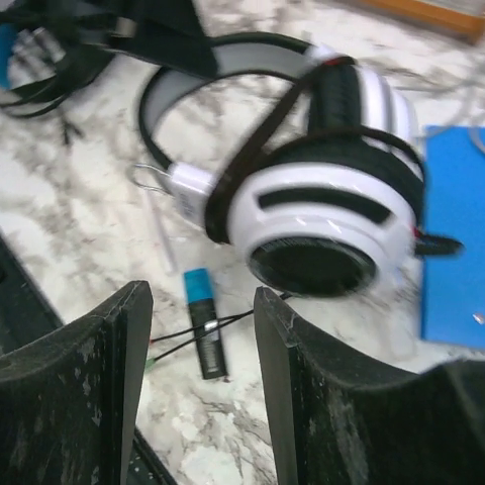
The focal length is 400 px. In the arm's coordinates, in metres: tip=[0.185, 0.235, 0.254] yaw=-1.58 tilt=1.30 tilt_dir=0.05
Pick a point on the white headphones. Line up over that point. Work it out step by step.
White headphones: pixel (321, 212)
Where the gripper would land: (263, 371)
Error right in the picture ~ 0.053 m
Error up in the picture ~ 0.042 m
Picture right, in the arm's axes = (cos(yaw), sin(yaw)) = (cos(-1.58), sin(-1.58)) = (-0.009, -1.000)
Picture up, in the arm's axes = (-sin(yaw), cos(yaw)) = (1.000, -0.009)
Move = error right * picture right + error up * picture up = 0.053 * (-0.009, -1.000) + 0.042 * (1.000, -0.009) = (0.042, -0.053) m
Goal = tip + move = (0.185, 0.235) + (0.042, -0.053) = (0.227, 0.182) m
Length of the move = sqrt(0.042**2 + (-0.053)**2) = 0.068 m
Lined up already (within 0.02 m)? 0.068 >= 0.02, so no
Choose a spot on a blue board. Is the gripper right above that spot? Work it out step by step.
Blue board: pixel (478, 199)
Where the gripper would land: (263, 371)
Error right in the picture ~ 0.214 m
Error up in the picture ~ 0.143 m
Picture right, in the arm's axes = (cos(yaw), sin(yaw)) = (cos(-1.58), sin(-1.58)) = (-0.009, -1.000)
Picture up, in the arm's axes = (-sin(yaw), cos(yaw)) = (1.000, -0.009)
Move = error right * picture right + error up * picture up = 0.214 * (-0.009, -1.000) + 0.143 * (1.000, -0.009) = (0.141, -0.215) m
Goal = tip + move = (0.185, 0.235) + (0.141, -0.215) = (0.326, 0.020) m
Length of the move = sqrt(0.141**2 + (-0.215)**2) = 0.257 m
Lined up (within 0.02 m)? 0.257 >= 0.02, so no
